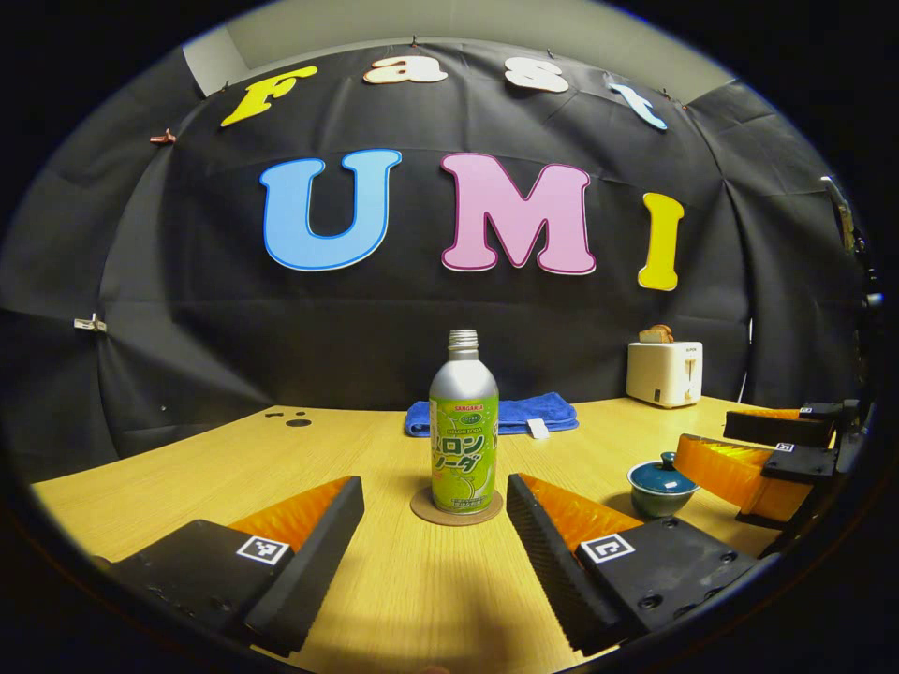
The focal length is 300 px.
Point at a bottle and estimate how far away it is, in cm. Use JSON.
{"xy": [465, 419], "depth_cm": 23.8}
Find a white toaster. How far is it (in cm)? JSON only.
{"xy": [661, 363], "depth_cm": 53.0}
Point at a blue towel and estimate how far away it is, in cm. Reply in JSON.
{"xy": [549, 408], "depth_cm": 55.8}
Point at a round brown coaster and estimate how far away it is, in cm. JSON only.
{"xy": [423, 506], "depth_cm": 26.2}
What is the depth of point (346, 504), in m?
0.113
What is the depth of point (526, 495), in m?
0.117
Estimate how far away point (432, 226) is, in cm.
56.7
